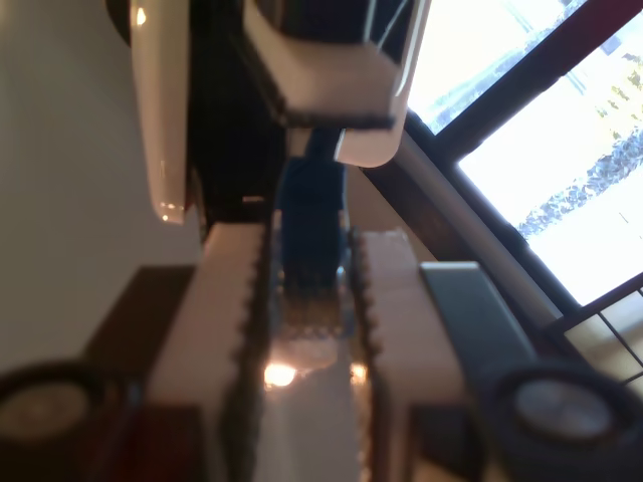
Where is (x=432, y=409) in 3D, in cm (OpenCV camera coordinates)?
(1.4, 2.0, 7.6)

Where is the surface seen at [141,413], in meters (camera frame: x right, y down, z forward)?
(-0.021, 0.020, 0.074)

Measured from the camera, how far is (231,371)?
0.080 m

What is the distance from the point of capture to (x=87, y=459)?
7.0cm

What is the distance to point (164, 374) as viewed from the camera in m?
0.080

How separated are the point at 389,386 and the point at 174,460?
28 mm

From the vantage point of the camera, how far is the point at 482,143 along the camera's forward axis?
2.727 meters

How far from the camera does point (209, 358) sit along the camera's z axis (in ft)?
0.274

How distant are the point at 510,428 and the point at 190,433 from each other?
38mm

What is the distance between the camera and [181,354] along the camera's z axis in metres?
0.084

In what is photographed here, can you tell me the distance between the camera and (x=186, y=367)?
0.082 m

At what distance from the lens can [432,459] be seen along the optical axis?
70mm

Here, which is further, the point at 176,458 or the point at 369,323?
the point at 369,323

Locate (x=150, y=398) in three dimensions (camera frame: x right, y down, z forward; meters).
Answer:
(-0.021, 0.019, 0.076)

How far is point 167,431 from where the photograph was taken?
2.86 inches

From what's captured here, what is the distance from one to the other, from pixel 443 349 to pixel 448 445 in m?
0.016

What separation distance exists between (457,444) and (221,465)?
0.094ft
